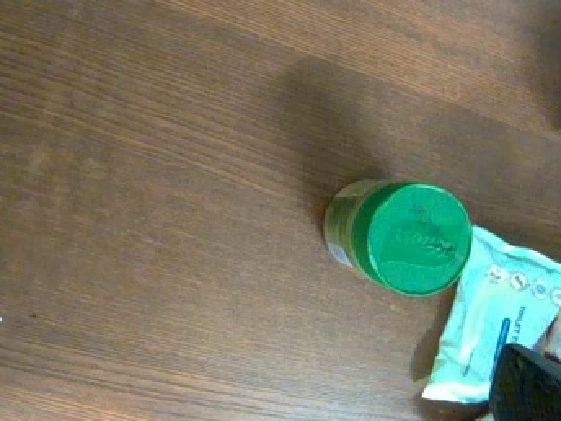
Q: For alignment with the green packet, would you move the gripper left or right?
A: right
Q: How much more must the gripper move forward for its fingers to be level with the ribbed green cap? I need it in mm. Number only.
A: 193
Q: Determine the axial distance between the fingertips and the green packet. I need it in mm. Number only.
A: 237
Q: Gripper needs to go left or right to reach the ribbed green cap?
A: right
